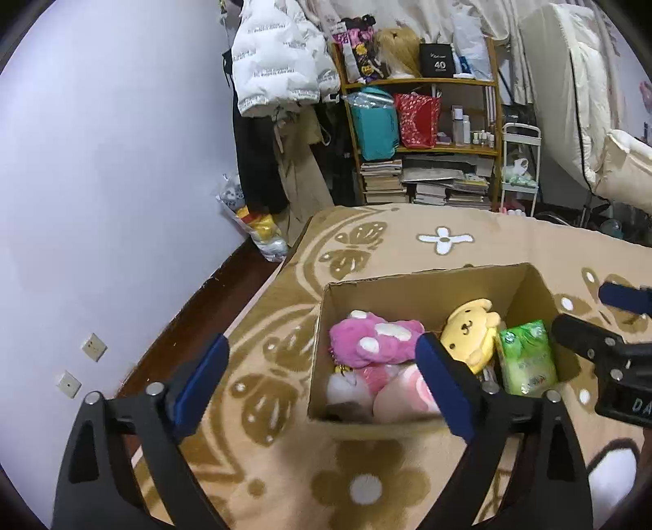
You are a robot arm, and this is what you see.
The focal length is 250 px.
**Question:** What is the Euclidean distance between the spot at (174, 208) and the cardboard box at (424, 281)? [metres]
**Answer:** roughly 1.03 m

**Question:** Relative to the camera, is the cardboard box at (424, 281) farther off than the spot at (249, 363)? Return a boolean.
**Answer:** false

**Question:** Along the viewing direction, how far away is the spot at (174, 208)? [metres]
**Answer:** roughly 0.92 m

**Question:** How far into the scene is the spot at (288, 74), counting from the camera? [metres]
**Answer:** roughly 0.65 m

**Question:** Where along the depth axis is the spot at (312, 271), counting from the camera? [metres]
**Answer:** roughly 0.48 m

**Question:** Determine whether the spot at (490, 357) or the spot at (234, 197) is closer to the camera.
**Answer:** the spot at (490, 357)

**Question:** Tell me the distance from the viewpoint to the spot at (335, 233). [metres]
**Answer:** roughly 0.57 m

